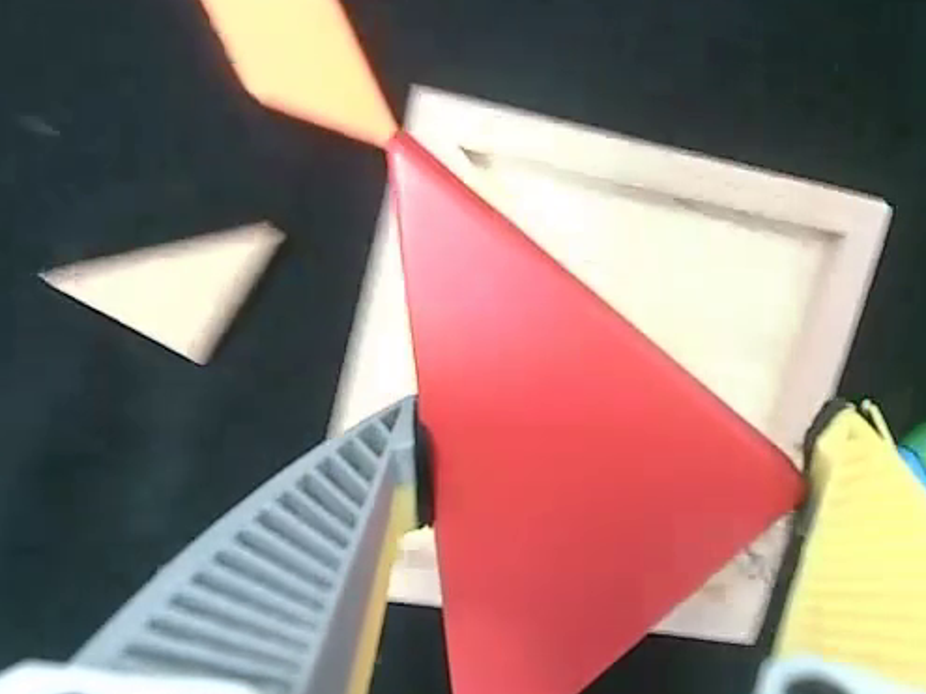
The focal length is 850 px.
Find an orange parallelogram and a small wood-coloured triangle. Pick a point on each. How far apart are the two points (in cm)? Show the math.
Orange parallelogram: pixel (268, 15), depth: about 18.0 cm
Small wood-coloured triangle: pixel (169, 283), depth: about 18.3 cm
Offset across the image: about 6.1 cm
Depth offset = 18.3 - 18.0 = 0.3 cm
Total distance = sqrt(offset across the image^2 + depth offset^2) = sqrt(6.1^2 + 0.3^2) = 6.1 cm
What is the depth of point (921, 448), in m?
0.22
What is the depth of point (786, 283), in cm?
21.3
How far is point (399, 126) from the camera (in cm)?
19.2
